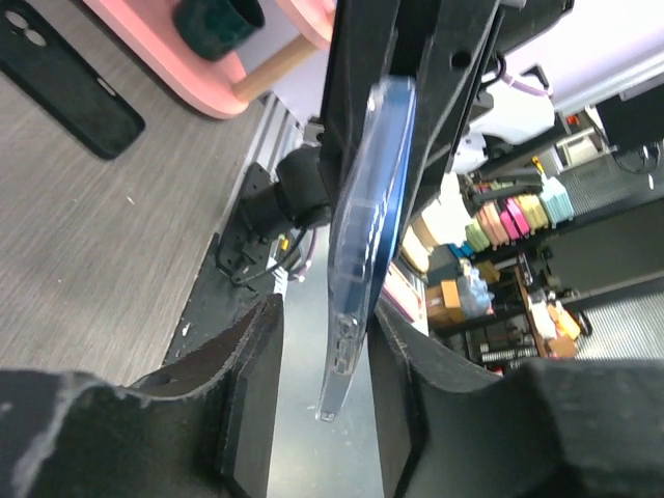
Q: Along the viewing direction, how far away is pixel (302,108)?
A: 30.1 inches
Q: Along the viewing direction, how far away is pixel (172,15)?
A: 20.3 inches
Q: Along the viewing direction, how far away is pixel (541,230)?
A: 183.3 inches
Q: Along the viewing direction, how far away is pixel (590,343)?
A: 150.8 inches
